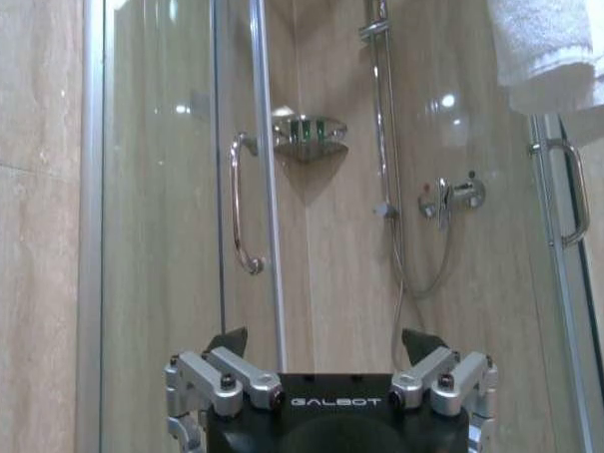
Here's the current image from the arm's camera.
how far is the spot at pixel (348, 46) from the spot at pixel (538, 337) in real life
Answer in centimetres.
91.7cm.

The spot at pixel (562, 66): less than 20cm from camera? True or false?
False.

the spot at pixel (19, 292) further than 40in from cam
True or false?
False.

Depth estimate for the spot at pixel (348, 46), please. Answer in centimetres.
120.9cm.

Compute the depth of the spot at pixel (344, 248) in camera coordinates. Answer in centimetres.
115.5cm.

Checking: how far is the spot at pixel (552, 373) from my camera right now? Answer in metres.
0.782m.

